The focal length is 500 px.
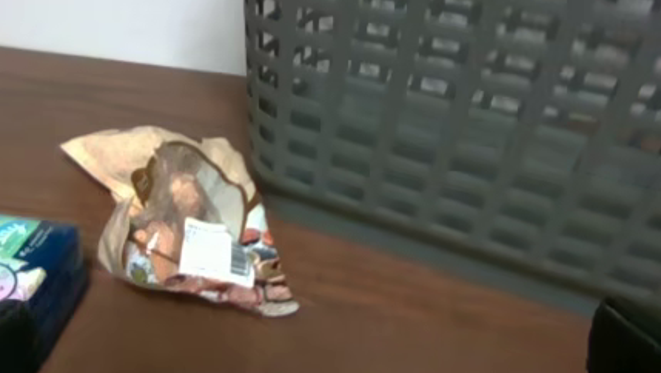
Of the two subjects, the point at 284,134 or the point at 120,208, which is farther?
the point at 284,134

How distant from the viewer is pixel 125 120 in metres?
0.480

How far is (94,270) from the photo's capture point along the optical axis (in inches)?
12.55

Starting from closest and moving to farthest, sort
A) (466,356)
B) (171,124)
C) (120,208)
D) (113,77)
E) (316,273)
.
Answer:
1. (120,208)
2. (466,356)
3. (316,273)
4. (171,124)
5. (113,77)

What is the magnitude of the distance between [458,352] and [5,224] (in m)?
0.278

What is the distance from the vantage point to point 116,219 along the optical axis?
295mm

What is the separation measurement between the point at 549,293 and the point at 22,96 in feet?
1.682

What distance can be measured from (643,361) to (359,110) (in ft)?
0.808

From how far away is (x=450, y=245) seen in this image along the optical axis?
364 millimetres

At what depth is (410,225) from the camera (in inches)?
14.06

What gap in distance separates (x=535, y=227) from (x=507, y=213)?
0.064 ft

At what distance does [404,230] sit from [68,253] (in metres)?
0.222

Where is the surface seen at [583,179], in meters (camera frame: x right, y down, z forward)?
(0.136, -0.004, 0.288)

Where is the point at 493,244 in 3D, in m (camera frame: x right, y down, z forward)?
(0.105, 0.037, 0.344)

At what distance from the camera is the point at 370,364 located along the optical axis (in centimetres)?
30.4

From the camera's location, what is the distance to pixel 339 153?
34.0cm

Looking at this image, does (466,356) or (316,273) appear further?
(316,273)

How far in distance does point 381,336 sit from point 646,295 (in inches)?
6.53

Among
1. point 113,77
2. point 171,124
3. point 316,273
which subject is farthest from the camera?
point 113,77

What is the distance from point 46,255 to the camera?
0.254 metres

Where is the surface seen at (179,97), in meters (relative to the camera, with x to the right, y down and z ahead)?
(-0.169, -0.099, 0.539)

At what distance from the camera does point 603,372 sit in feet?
0.307

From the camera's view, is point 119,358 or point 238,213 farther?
point 238,213
